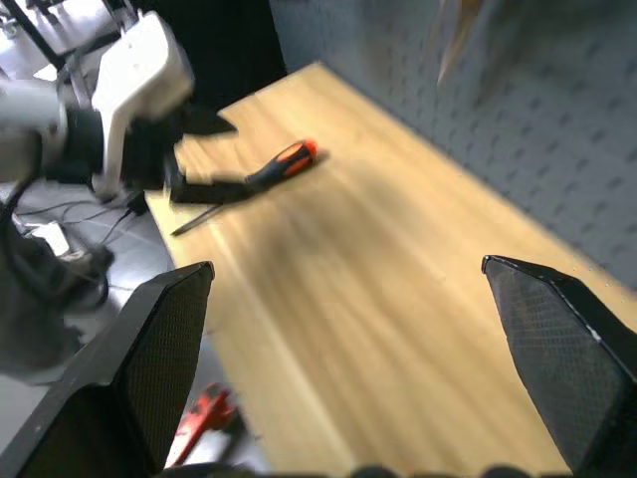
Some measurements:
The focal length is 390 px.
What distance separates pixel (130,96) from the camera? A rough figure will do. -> 9 inches
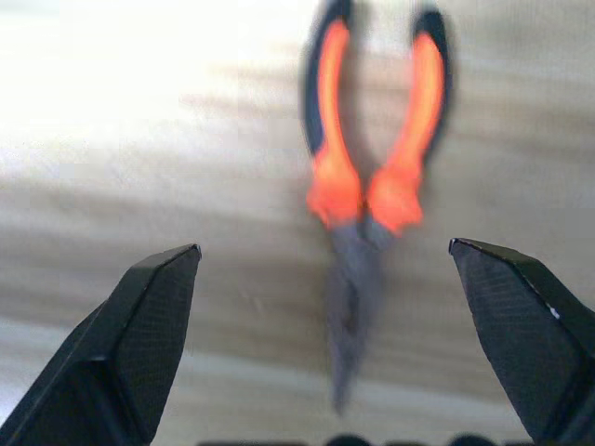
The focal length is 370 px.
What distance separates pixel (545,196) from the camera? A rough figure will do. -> 6 inches
